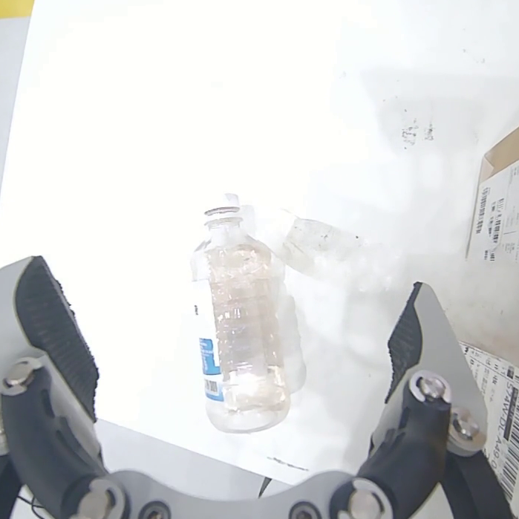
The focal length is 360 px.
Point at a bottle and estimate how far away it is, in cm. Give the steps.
Pixel: (234, 272)
Opposite edges: (226, 195), (249, 431)
Size in pixels = √((249 − 226)² + (431 − 195)²) = 237 px
Real size ≈ 19.7 cm
Distance = focal length × real size / size in pixels = 360 × 19.7 / 237 = 29.9 cm
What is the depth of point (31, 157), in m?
0.378
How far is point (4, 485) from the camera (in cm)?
7.5
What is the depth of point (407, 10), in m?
0.278
